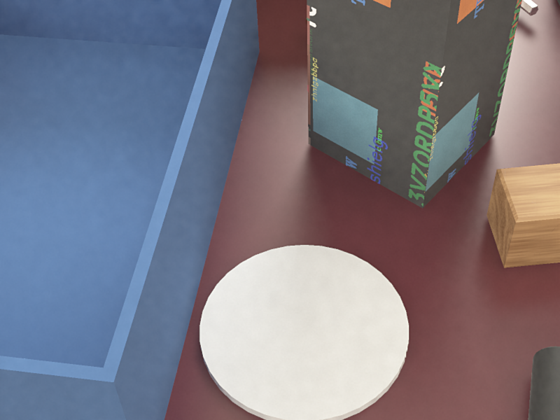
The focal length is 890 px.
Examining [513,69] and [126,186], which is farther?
[513,69]

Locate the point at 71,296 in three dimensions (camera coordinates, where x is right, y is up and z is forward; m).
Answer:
(-0.092, -0.038, 0.392)

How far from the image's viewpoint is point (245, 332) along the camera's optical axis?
0.38 m

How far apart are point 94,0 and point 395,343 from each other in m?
0.26

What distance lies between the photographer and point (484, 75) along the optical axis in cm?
40.1

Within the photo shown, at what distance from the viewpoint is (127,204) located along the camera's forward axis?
0.43 meters

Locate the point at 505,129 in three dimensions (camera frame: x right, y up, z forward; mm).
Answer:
(116, 41, 457)

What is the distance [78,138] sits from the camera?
1.505 ft

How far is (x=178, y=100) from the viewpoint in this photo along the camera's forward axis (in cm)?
47.6

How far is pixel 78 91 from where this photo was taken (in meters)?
0.48

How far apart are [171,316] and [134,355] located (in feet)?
0.16

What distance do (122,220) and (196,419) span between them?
4.36 inches

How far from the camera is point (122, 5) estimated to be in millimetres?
490

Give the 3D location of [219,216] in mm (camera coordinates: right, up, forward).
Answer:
(-29, -3, 424)

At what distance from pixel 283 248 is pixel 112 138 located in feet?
0.38

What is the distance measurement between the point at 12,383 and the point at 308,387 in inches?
4.73

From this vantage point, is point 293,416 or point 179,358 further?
point 179,358

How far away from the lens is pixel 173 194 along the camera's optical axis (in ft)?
1.10

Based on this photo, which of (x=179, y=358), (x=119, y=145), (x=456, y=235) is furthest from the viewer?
(x=119, y=145)

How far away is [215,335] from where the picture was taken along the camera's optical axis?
375 mm

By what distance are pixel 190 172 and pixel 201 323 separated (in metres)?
0.07

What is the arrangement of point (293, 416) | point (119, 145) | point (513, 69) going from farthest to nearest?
point (513, 69), point (119, 145), point (293, 416)
